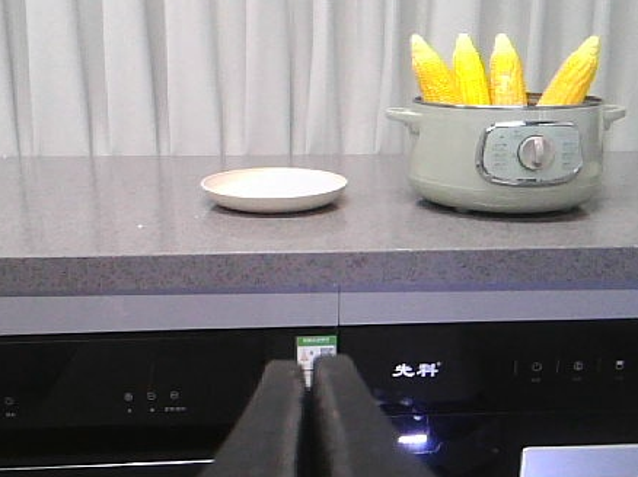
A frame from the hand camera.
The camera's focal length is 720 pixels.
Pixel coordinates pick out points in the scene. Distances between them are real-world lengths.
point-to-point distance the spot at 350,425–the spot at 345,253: 65 centimetres
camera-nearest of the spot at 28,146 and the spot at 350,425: the spot at 350,425
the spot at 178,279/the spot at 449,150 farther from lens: the spot at 449,150
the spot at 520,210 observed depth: 85 centimetres
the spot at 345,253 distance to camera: 74 centimetres
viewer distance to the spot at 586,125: 84 centimetres
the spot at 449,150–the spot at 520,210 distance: 11 centimetres
